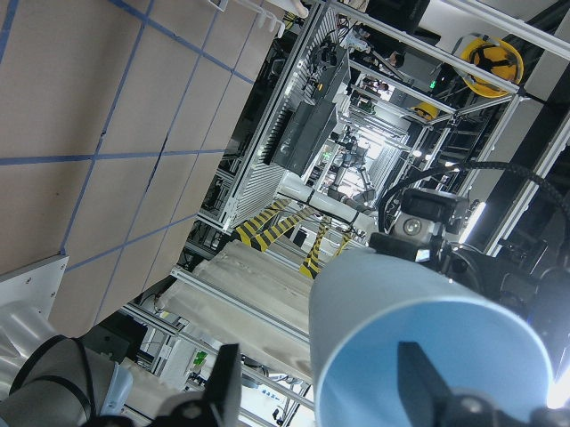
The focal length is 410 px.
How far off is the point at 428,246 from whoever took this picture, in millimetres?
approx. 236 mm
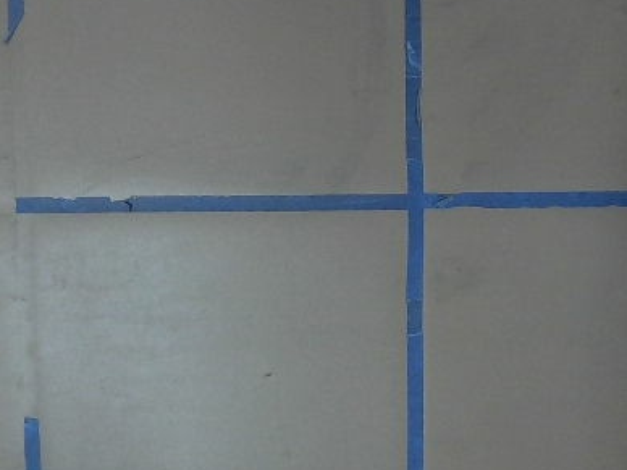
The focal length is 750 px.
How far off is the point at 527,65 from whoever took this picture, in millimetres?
approx. 452 mm
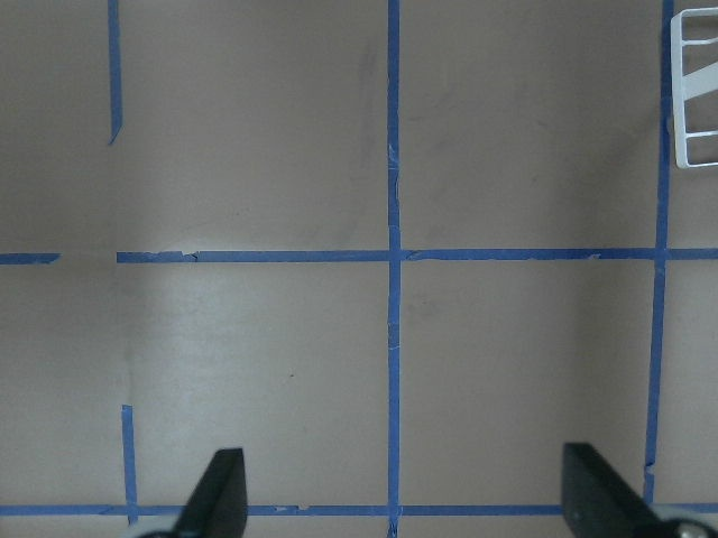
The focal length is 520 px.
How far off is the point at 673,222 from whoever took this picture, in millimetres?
approx. 464 mm
